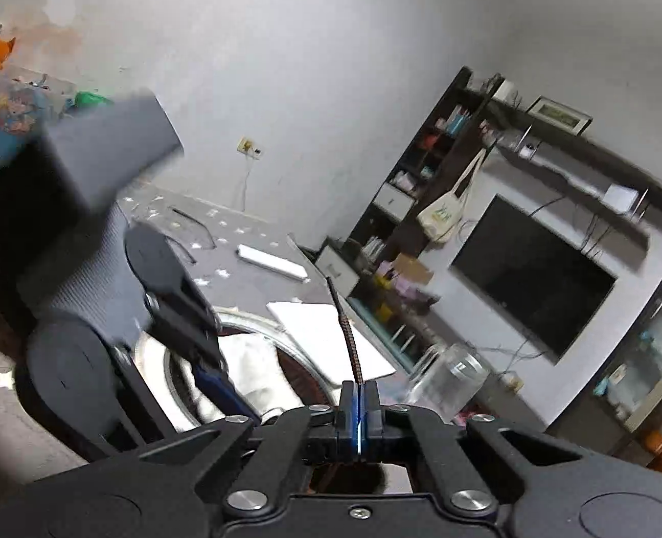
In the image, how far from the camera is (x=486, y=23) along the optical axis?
7.726 feet

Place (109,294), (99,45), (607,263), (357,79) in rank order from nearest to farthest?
(109,294), (99,45), (607,263), (357,79)

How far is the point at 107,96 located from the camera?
5.419ft

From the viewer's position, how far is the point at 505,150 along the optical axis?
7.858ft

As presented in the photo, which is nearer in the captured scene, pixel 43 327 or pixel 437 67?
pixel 43 327

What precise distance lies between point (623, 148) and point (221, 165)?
97.76 inches

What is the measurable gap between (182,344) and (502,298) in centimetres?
248.5

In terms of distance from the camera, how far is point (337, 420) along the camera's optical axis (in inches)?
4.07

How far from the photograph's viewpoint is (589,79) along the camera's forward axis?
1.960m

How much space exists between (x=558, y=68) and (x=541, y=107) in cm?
43.3

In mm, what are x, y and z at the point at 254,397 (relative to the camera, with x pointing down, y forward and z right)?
(145, 416, -90)

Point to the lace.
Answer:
(347, 337)

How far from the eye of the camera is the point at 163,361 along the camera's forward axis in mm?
409

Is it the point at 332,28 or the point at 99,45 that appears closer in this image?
the point at 99,45

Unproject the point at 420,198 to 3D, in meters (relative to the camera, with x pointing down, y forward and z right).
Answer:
(-0.506, 2.636, 0.632)

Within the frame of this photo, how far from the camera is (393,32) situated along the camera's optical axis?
215.2 cm

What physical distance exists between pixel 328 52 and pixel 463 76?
1.164m

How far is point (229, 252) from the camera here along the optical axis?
76.8 cm
